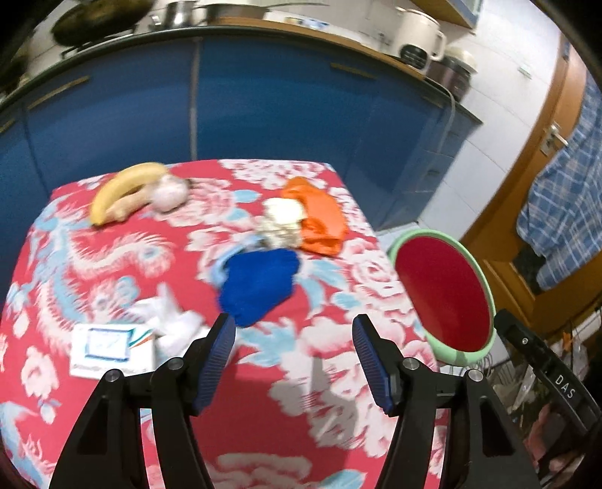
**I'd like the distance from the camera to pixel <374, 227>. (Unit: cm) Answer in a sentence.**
In camera coordinates, pixel <374, 227> has a depth of 110.8 cm.

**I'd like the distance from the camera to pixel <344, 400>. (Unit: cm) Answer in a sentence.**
In camera coordinates, pixel <344, 400> has a depth of 17.2 cm.

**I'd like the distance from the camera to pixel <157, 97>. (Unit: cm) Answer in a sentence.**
In camera coordinates, pixel <157, 97> has a depth of 30.0 cm.

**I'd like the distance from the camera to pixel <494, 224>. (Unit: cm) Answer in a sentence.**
In camera coordinates, pixel <494, 224> has a depth of 82.3 cm.

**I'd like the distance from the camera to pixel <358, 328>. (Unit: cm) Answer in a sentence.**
In camera coordinates, pixel <358, 328> has a depth of 11.0 cm.

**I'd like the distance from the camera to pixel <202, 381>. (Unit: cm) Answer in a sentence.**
In camera coordinates, pixel <202, 381> has a depth of 7.0 cm.

